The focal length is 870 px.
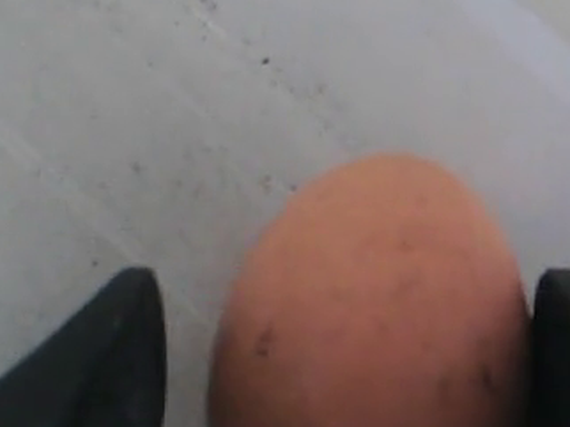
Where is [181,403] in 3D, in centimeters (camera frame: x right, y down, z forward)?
(-1.6, 2.9, 14.5)

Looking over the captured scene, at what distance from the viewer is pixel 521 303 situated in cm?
11.5

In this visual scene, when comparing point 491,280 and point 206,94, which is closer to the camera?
point 491,280

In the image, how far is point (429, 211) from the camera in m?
0.114

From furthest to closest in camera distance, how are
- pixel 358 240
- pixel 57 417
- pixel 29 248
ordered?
pixel 29 248, pixel 358 240, pixel 57 417

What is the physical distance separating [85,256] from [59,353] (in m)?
0.052

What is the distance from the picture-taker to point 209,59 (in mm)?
157

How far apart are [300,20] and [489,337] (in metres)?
0.077

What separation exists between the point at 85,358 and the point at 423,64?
0.304 ft

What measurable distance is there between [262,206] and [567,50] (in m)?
0.070

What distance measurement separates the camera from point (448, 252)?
11.0 centimetres

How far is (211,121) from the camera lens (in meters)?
0.155

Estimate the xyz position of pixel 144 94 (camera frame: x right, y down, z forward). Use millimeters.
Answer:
(-25, -21, 154)

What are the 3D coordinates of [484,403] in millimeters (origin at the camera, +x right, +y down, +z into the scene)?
(23, 22, 105)

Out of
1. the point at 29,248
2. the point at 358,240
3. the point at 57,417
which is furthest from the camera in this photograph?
the point at 29,248

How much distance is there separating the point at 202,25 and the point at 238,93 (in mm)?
14

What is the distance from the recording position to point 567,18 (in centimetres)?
17.1

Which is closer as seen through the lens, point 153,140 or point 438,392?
point 438,392

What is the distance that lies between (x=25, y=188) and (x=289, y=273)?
58 millimetres

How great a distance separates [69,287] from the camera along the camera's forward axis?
146 mm

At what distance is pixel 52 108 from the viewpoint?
5.95 inches

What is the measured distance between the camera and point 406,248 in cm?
10.8

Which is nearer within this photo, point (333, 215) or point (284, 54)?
point (333, 215)
